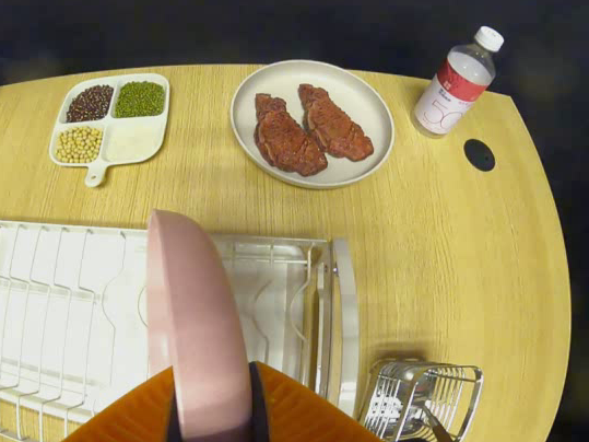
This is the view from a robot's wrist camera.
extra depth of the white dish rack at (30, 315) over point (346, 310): 6 centimeters.
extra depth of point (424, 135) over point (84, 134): 8 centimeters.
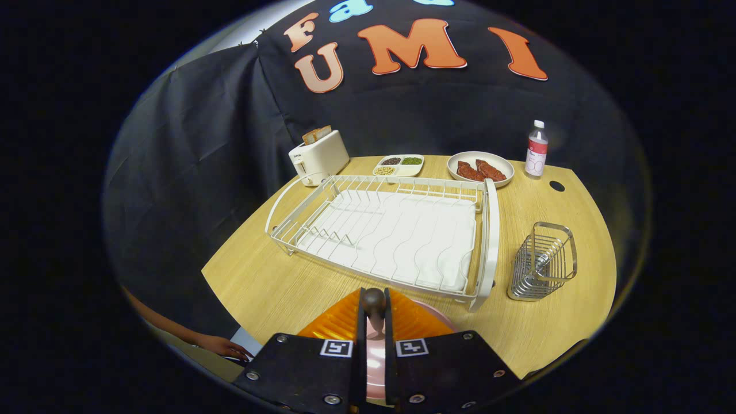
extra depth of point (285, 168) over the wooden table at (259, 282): 66 centimeters.
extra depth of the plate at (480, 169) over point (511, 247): 19 centimeters.
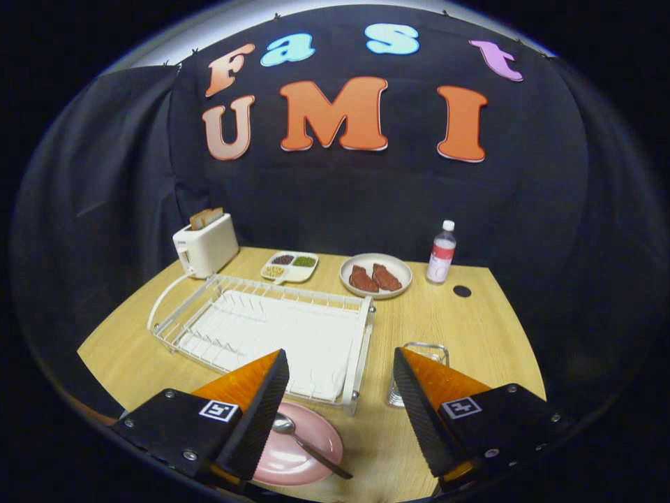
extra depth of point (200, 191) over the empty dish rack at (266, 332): 44 centimeters.
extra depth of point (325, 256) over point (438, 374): 64 centimeters.
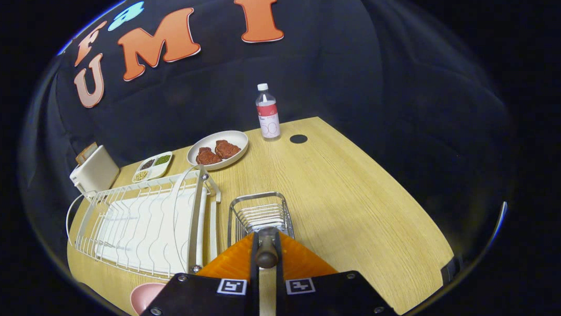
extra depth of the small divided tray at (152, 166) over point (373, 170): 10 centimeters.
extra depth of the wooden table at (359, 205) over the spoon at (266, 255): 18 centimeters.
